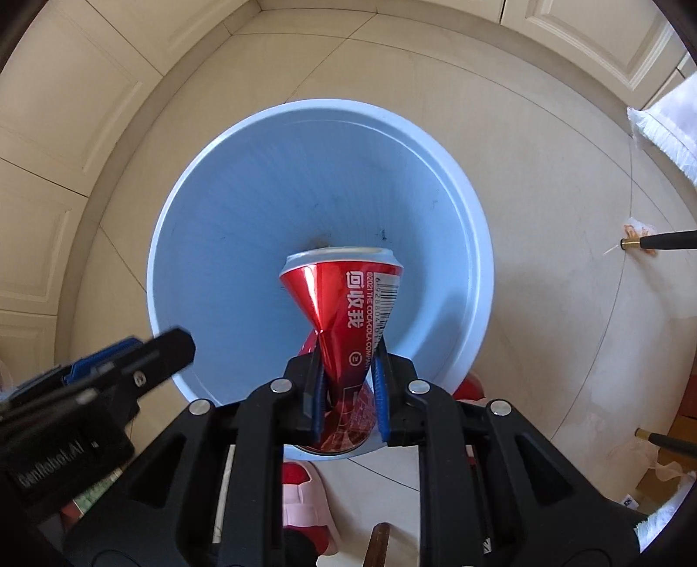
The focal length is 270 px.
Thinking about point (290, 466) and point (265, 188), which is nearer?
point (265, 188)

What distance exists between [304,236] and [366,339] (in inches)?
10.43

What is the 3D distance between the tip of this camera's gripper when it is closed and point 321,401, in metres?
0.05

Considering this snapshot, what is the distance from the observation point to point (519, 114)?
40.0 cm

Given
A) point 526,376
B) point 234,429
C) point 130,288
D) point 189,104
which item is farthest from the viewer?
point 189,104

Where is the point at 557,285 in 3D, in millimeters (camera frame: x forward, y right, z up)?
(351, 344, -27)

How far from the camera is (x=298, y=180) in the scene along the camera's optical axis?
0.842 ft

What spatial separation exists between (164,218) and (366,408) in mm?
196

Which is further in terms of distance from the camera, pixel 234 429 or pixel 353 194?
pixel 353 194

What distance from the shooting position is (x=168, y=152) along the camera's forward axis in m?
0.54

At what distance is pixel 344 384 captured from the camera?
0.10 metres

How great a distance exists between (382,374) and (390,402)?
16 mm

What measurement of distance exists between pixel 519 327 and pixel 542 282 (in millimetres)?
84

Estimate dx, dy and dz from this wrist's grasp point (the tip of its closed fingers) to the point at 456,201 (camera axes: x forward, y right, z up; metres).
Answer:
(0.023, 0.064, 0.078)

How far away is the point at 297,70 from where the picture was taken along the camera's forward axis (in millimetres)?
503

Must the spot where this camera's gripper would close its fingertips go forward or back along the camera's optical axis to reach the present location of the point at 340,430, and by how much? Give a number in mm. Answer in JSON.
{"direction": "back", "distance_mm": 34}

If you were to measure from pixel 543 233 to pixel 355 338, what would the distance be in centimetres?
42.9

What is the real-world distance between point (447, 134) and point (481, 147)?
0.07 meters

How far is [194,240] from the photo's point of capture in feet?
0.69

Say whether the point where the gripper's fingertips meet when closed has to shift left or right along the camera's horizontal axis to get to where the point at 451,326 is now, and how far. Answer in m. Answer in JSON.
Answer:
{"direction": "right", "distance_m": 0.065}

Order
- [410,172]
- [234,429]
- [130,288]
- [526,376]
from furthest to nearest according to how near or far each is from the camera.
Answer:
[130,288] → [526,376] → [410,172] → [234,429]

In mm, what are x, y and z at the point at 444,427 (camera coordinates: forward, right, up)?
(60, 25, -42)

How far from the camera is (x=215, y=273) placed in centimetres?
24.1

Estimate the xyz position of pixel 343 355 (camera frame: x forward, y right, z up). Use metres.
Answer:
(0.097, -0.003, -0.032)

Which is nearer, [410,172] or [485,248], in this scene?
[485,248]

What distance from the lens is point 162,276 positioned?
17.7cm

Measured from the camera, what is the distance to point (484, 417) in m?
0.07
